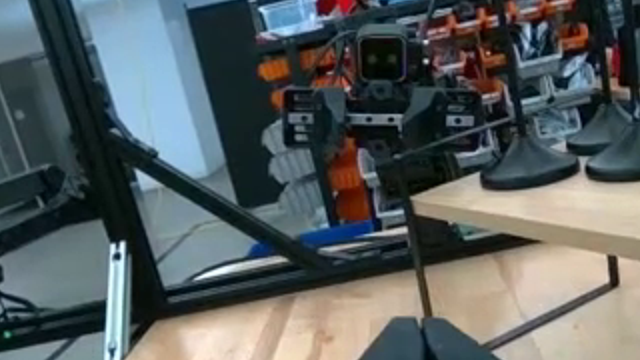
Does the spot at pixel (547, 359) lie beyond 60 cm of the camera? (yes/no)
no
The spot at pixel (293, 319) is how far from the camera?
around 69.7 cm
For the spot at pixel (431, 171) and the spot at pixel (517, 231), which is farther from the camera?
the spot at pixel (431, 171)
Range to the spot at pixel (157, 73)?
around 502.6 cm
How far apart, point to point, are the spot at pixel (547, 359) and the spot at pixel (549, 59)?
around 190.2 cm
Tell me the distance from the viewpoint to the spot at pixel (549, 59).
around 220.1 cm
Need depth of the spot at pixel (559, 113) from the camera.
around 225.9 cm
